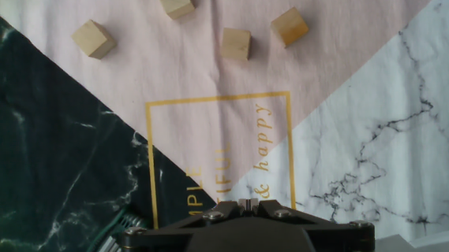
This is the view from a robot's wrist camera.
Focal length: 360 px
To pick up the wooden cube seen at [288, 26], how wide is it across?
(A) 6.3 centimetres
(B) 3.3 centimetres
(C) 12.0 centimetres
(B) 3.3 centimetres
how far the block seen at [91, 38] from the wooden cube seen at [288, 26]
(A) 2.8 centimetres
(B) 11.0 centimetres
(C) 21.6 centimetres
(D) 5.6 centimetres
(C) 21.6 centimetres
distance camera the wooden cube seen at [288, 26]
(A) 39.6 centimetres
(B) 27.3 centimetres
(A) 39.6 centimetres
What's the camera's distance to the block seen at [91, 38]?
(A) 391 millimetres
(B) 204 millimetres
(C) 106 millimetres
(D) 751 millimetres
(A) 391 millimetres
